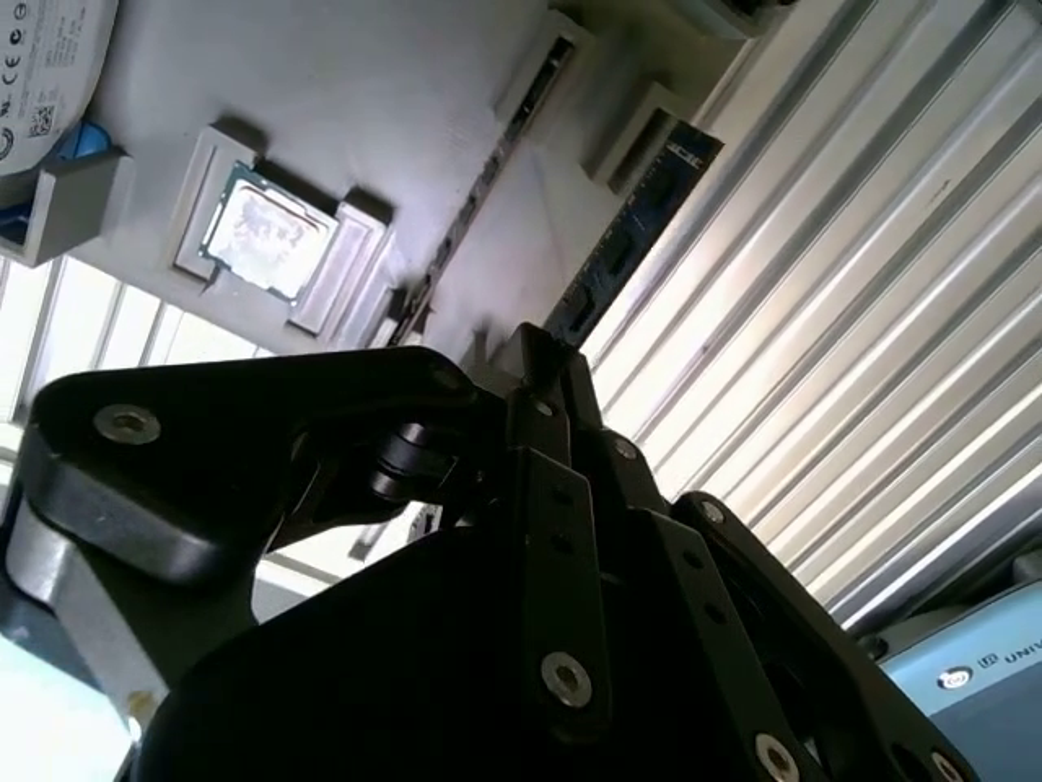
[request] Tell me the actual length of the bluish ram. Answer in inches.
[reply] 2 inches
